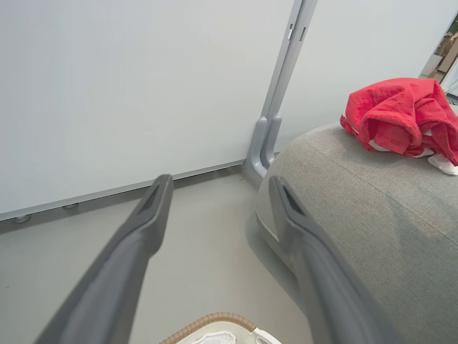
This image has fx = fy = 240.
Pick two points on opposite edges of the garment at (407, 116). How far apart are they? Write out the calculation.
Actual size: about 12.4 cm
Edge pixels: (401, 154), (414, 78)
Size in pixels = sqrt((414 - 401)^2 + (154 - 78)^2) = 77 px
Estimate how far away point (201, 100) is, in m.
0.614
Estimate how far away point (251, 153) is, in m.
0.828
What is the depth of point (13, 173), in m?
0.470
